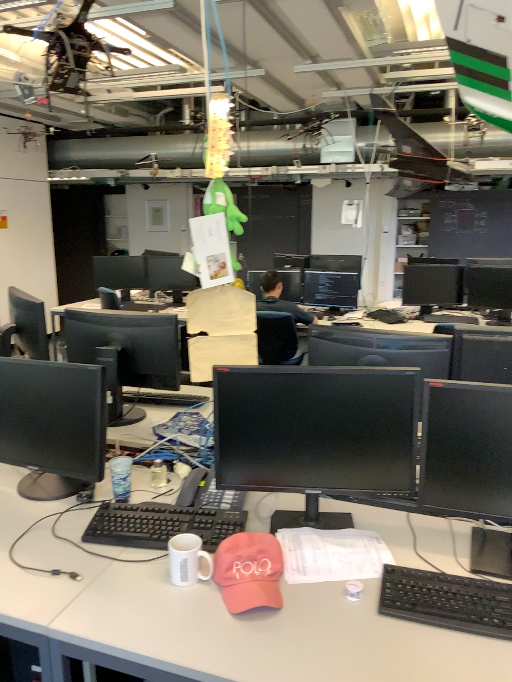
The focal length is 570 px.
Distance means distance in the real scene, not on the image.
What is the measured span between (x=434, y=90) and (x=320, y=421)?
3570 mm

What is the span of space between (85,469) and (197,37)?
3.24 m

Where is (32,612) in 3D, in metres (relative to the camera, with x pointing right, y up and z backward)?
(-0.52, -0.65, -1.31)

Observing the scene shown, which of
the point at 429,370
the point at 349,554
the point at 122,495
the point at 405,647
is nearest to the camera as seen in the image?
the point at 405,647

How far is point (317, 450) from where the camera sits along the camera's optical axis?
156 cm

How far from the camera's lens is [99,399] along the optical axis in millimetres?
1845

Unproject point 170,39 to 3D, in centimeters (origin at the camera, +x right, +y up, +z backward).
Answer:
(-58, 203, -391)

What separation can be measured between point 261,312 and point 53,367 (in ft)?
9.76

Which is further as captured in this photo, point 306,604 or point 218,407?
point 218,407

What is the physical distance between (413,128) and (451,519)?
11.7 feet

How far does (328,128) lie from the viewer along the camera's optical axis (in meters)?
4.65

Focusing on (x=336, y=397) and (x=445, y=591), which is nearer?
(x=445, y=591)

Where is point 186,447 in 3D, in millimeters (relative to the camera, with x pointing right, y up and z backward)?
(-256, -429, -2131)

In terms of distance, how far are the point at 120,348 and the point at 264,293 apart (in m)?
2.36

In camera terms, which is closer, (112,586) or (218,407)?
(112,586)

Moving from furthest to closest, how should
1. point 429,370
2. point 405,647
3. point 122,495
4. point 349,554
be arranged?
1. point 429,370
2. point 122,495
3. point 349,554
4. point 405,647

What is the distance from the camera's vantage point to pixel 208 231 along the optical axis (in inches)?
62.7

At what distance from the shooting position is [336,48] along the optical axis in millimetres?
4027

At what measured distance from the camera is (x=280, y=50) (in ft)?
13.8

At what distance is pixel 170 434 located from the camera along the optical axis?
2.26 m

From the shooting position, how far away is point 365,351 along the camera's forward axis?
7.20 ft

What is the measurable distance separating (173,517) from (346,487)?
515 mm

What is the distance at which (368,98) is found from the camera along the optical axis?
4.44m
